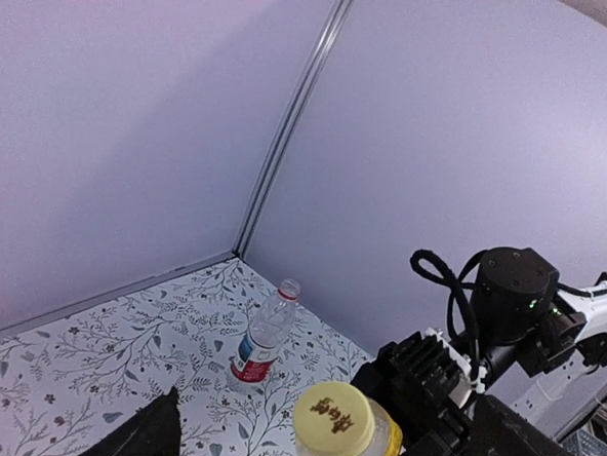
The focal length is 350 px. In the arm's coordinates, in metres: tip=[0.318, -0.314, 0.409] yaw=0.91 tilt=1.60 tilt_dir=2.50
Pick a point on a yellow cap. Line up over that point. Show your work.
Yellow cap: pixel (333, 416)
Spot straight below the gripper: below the image
Gap right in the image: about 0.012 m
Gap up in the image: about 0.020 m
Image right, in the arm's axes = (cos(yaw), sin(yaw)) = (cos(0.91), sin(0.91)) = (0.614, 0.790)
Image up, in the arm's axes = (-sin(yaw), cos(yaw)) = (-0.790, 0.614)
Move = gap right * image right + gap up * image up = 0.012 * (0.614, 0.790) + 0.020 * (-0.790, 0.614) = (-0.008, 0.022) m
Target = tip + move = (0.318, -0.314) + (-0.008, 0.022) = (0.310, -0.292) m
Distance to move = sqrt((-0.008)^2 + 0.022^2) = 0.023 m
Already lined up (within 0.02 m)? 0.023 >= 0.02, so no
